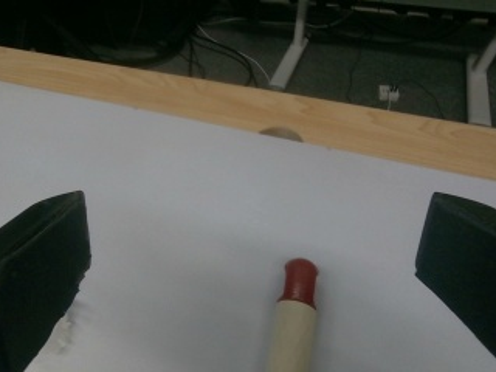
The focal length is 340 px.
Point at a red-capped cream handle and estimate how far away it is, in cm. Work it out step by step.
Position in the image: (290, 351)
Opposite edges: (275, 313), (314, 319)
Span in the image = √((314 - 275)² + (319 - 313)²) = 39 px
Actual span ≈ 2.2 cm
Distance = focal length · actual span / span in the image = 340 · 2.2 / 39 = 19.2 cm
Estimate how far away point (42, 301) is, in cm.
6.7
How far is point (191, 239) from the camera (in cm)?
25.0
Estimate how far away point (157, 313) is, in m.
0.216
